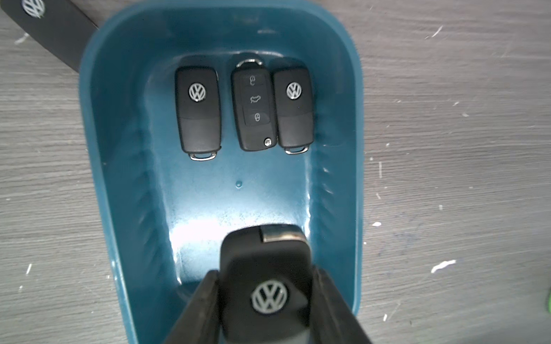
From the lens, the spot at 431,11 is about 22.4 cm away.
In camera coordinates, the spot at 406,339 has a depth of 31.9 cm.
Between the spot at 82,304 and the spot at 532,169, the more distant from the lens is the spot at 532,169.
